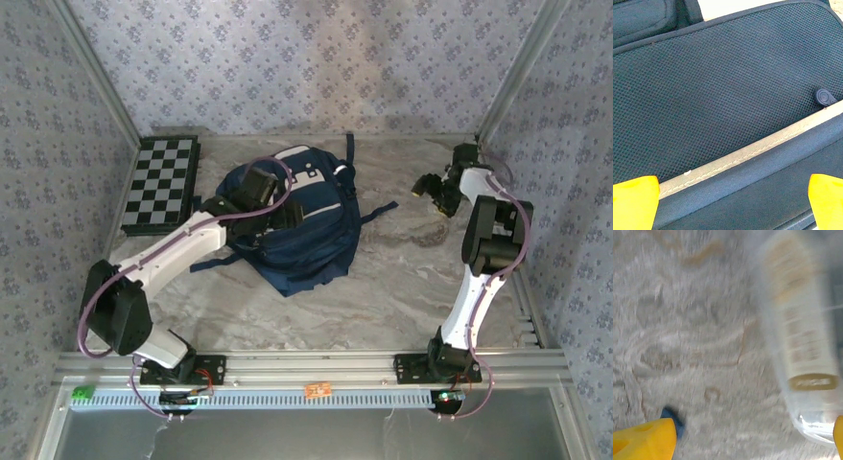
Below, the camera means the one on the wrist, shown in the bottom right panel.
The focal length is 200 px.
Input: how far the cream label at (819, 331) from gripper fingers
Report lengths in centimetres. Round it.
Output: 6
